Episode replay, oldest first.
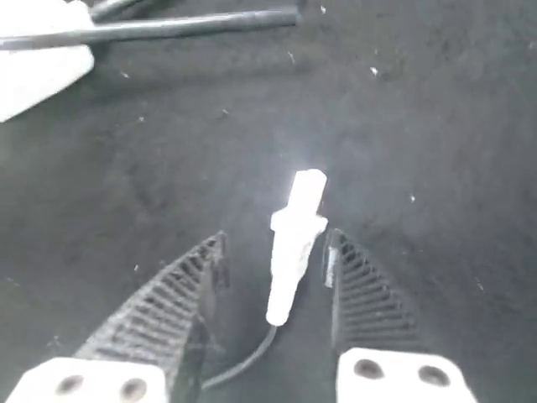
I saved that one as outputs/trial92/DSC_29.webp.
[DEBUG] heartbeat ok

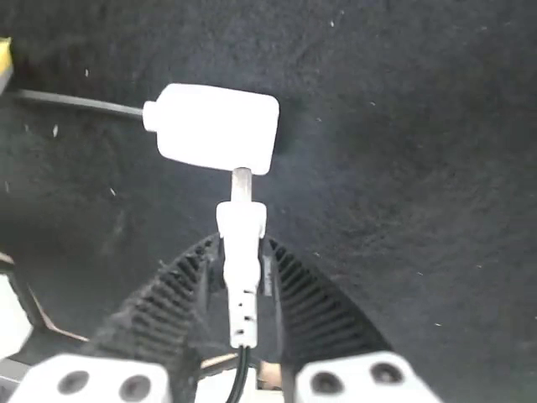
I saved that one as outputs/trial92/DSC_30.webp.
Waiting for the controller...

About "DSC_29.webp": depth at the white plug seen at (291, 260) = 13 centimetres
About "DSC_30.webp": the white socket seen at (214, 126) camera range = 15 centimetres
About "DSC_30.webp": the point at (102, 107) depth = 17 centimetres
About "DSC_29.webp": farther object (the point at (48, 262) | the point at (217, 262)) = the point at (48, 262)
